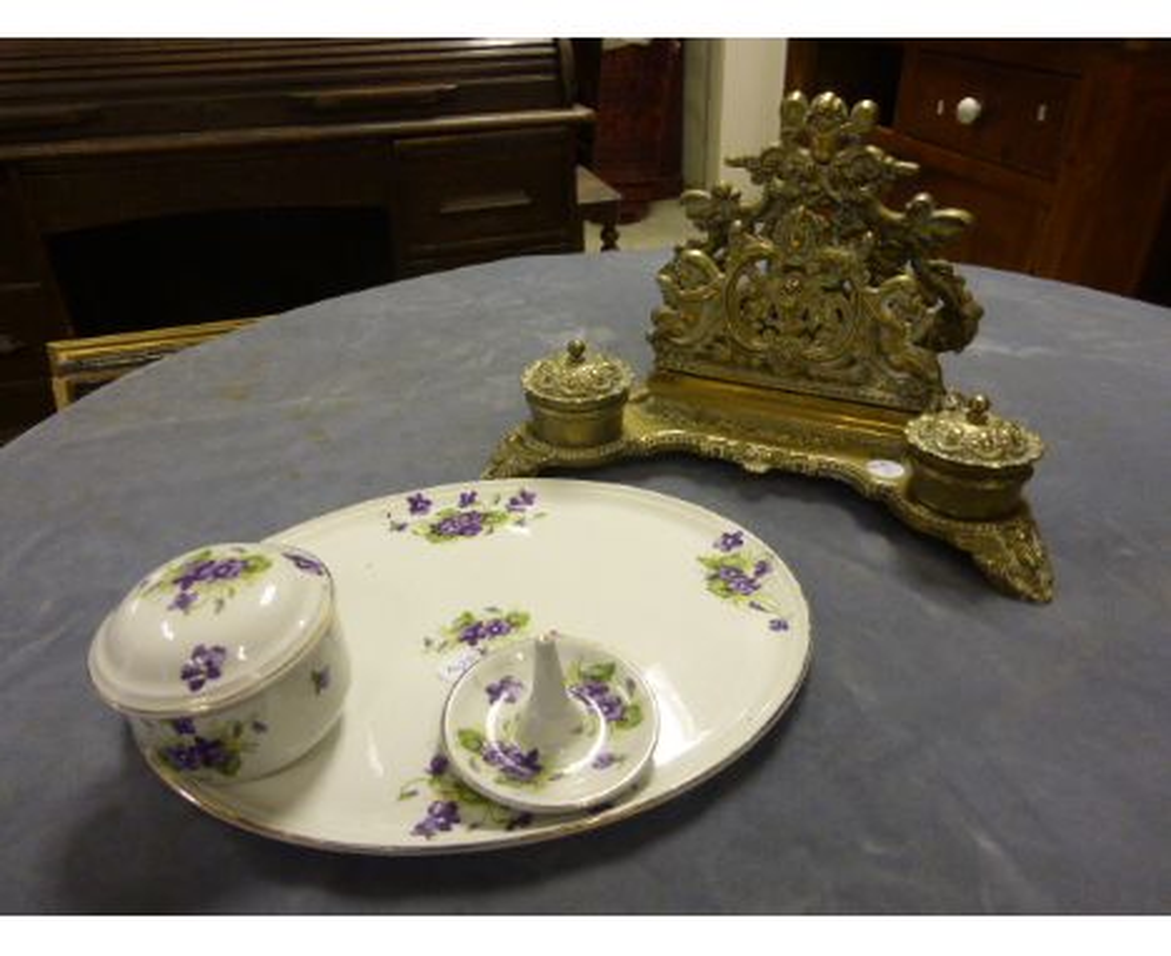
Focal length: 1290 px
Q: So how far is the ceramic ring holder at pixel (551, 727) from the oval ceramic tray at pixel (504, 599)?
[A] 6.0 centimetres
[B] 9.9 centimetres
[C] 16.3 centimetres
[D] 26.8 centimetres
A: B
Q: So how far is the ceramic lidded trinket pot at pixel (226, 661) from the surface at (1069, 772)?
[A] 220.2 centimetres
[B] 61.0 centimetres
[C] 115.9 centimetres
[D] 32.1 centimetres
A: D
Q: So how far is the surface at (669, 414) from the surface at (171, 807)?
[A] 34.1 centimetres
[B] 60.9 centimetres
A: A
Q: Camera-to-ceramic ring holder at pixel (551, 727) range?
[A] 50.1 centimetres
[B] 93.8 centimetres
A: A
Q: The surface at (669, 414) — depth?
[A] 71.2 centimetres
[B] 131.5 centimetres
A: A
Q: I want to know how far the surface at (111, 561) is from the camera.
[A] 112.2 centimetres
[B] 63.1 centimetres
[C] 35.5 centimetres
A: B
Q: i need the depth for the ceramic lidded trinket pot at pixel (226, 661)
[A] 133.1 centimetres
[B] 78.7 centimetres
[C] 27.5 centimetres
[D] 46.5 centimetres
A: D
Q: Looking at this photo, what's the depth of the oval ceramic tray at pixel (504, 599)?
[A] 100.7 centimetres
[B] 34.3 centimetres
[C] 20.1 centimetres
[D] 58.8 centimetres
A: D
